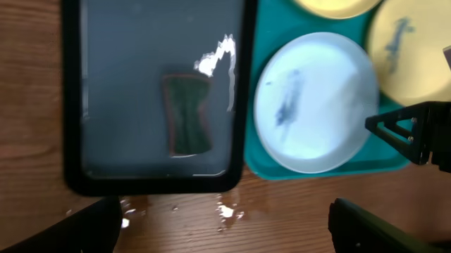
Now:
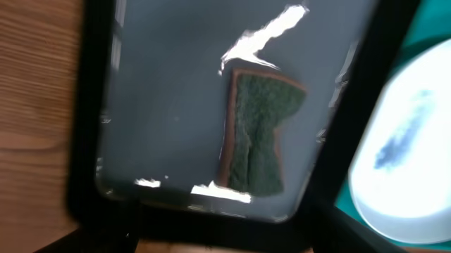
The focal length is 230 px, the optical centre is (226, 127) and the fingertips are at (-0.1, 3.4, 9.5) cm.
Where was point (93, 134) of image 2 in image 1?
[77, 134]
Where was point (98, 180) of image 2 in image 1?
[84, 169]
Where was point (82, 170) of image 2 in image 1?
[73, 164]
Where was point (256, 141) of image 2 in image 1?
[186, 118]
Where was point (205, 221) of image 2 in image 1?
[164, 180]
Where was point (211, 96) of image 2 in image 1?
[151, 96]
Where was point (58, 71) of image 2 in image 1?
[46, 96]
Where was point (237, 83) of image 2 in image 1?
[166, 84]
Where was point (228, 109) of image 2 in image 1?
[164, 101]
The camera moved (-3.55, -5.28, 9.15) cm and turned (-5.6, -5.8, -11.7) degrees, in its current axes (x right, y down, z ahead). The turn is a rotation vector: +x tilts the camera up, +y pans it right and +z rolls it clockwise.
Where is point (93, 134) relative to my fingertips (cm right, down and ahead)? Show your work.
In image 1: (77, 134)
Lens distortion: small
Without the rotation = (77, 134) rotated by (5.6, 5.8, 11.7) degrees = (111, 85)
Parallax in y = 85 − 134 = -49 px
Pixels from centre = 85 − 127 = -42 px
Depth = (focal length × move down − pixels from centre × move ahead) / parallax = (230 × (-5.28) − (-42) × 9.15) / (-49) = (-1214.4 − (-384.3)) / (-49) = -830.1 / (-49) = 16.9 cm
Right of the camera = (x − centre x) × depth / focal length = (93 − 226) × 16.9 / 230 = -9.8 cm
Down from the camera = (y − centre y) × depth / focal length = (134 − 127) × 16.9 / 230 = 0.5 cm
Offset = (right, down, depth) − fingertips = (-9.8, 0.5, 16.9) − (-0.1, 3.4, 9.5) = (-9.7, -2.9, 7.4) cm
Between the fingers? no
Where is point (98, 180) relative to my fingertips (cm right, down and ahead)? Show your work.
In image 1: (84, 169)
Lens distortion: small
Without the rotation = (84, 169) rotated by (5.6, 5.8, 11.7) degrees = (112, 119)
Parallax in y = 119 − 180 = -61 px
Pixels from centre = 119 − 127 = -8 px
Depth = (focal length × move down − pixels from centre × move ahead) / parallax = (230 × (-5.28) − (-8) × 9.15) / (-61) = (-1214.4 − (-73.2)) / (-61) = -1141.2 / (-61) = 18.7 cm
Right of the camera = (x − centre x) × depth / focal length = (98 − 226) × 18.7 / 230 = -10.4 cm
Down from the camera = (y − centre y) × depth / focal length = (180 − 127) × 18.7 / 230 = 4.3 cm
Offset = (right, down, depth) − fingertips = (-10.4, 4.3, 18.7) − (-0.1, 3.4, 9.5) = (-10.3, 0.9, 9.2) cm
Between the fingers? no
